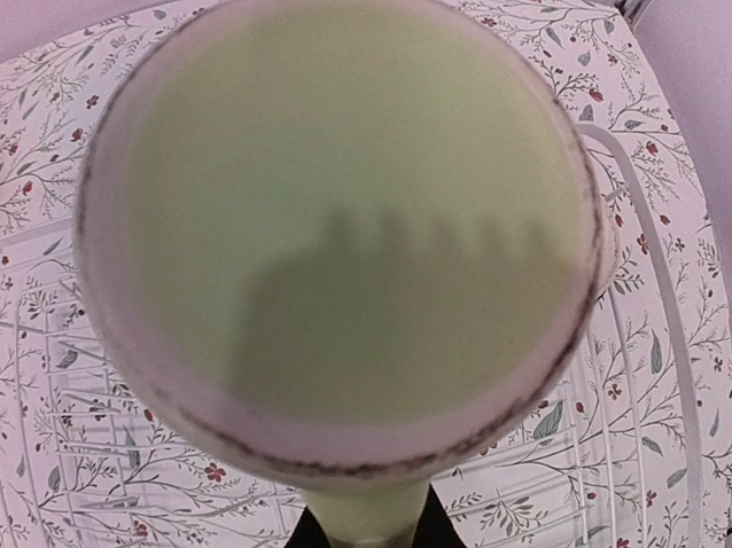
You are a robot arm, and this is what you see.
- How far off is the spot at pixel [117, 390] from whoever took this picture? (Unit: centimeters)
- Its depth is about 23.8 cm.
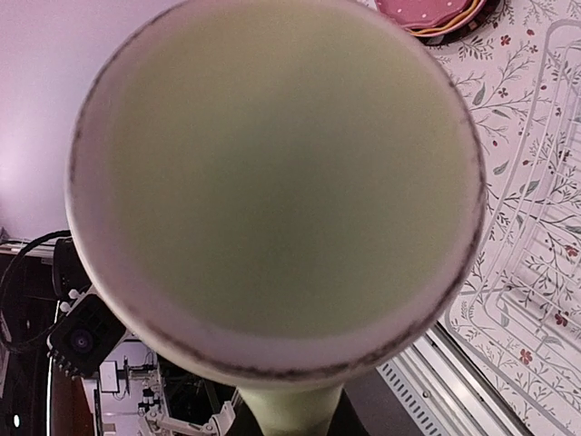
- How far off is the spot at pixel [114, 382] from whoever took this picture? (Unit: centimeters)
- Its depth is about 263.8 cm.
